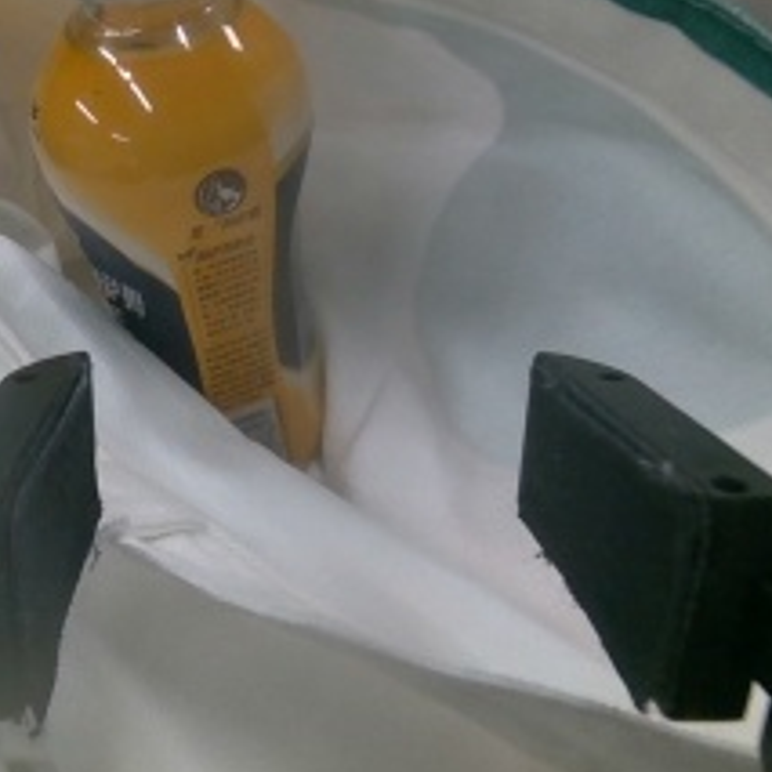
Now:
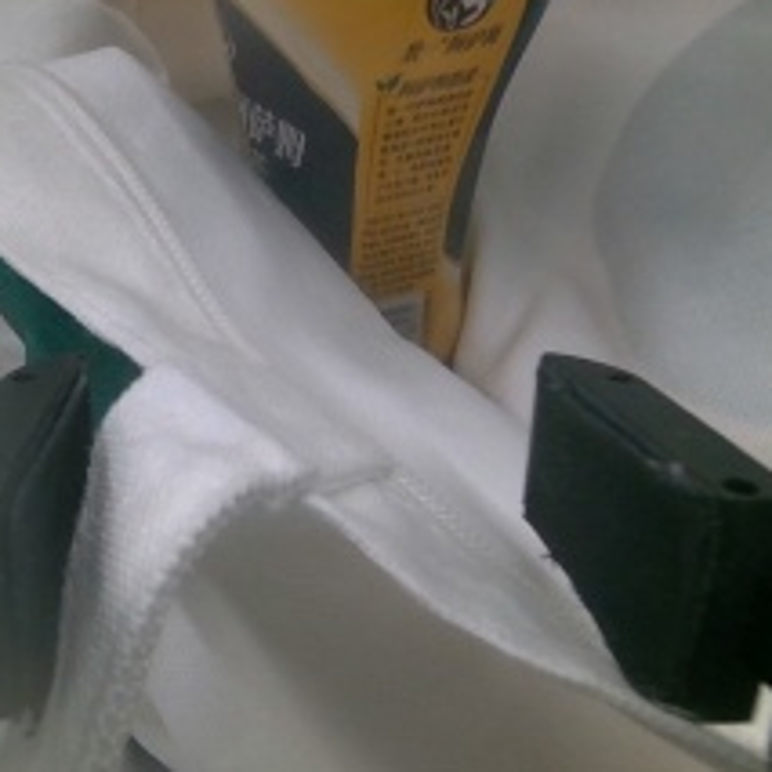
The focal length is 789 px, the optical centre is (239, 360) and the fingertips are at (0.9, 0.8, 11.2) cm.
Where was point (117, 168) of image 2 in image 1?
out of view
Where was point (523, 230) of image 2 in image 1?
[363, 332]
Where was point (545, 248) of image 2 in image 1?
[384, 344]
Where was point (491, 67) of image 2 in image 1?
[264, 231]
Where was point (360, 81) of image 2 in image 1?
[165, 255]
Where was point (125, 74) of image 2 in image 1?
[6, 256]
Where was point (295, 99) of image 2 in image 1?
[125, 270]
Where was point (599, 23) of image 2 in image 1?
[392, 164]
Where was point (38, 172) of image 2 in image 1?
out of view
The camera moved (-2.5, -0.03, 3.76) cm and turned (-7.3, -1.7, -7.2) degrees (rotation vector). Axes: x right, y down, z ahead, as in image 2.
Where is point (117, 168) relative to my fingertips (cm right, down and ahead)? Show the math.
Match in image 1: out of view, so can't triangulate
Estimated depth ≈ 11.6 cm
Right of the camera = (x - centre x) * depth / focal length = (117 - 239) * 11.6 / 789 = -1.8 cm
Down from the camera = (y - centre y) * depth / focal length = (168 - 360) * 11.6 / 789 = -2.8 cm
Offset = (right, down, depth) - fingertips = (-1.8, -2.8, 11.6) - (0.9, 0.8, 11.2) = (-2.7, -3.6, 0.4) cm
If I closed now, would that point be between the fingertips? no
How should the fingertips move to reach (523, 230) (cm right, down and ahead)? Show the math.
Match in image 1: (363, 332)
Lens distortion: small
Without the rotation = (363, 332) rotated by (7.3, 1.7, 7.2) degrees = (398, 248)
Parallax in x = 398 - 523 = -125 px
Pixels from centre = 398 - 239 = 159 px
Depth = (focal length * move right - pixels from centre * move ahead) / parallax = (789 * (-2.5) - 159 * 3.76) / (-125) = (-1972.5 - 597.84) / (-125) = -2570.34 / (-125) = 20.6 cm
Right of the camera = (x - centre x) * depth / focal length = (523 - 239) * 20.6 / 789 = 7.4 cm
Down from the camera = (y - centre y) * depth / focal length = (230 - 360) * 20.6 / 789 = -3.4 cm
Offset = (right, down, depth) - fingertips = (7.4, -3.4, 20.6) - (0.9, 0.8, 11.2) = (6.5, -4.2, 9.4) cm
If I closed now, would that point be between the fingertips? no
